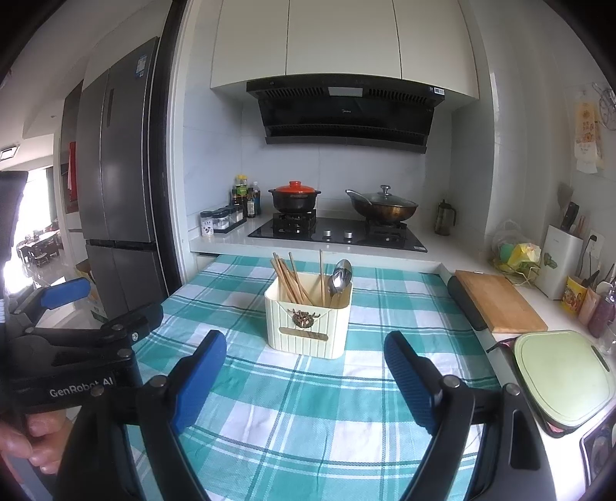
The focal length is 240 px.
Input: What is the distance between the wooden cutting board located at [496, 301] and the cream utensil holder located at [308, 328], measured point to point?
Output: 521 mm.
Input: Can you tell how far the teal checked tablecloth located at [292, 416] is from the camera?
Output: 330 mm.
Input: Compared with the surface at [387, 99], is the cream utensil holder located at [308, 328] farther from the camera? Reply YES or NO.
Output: NO.
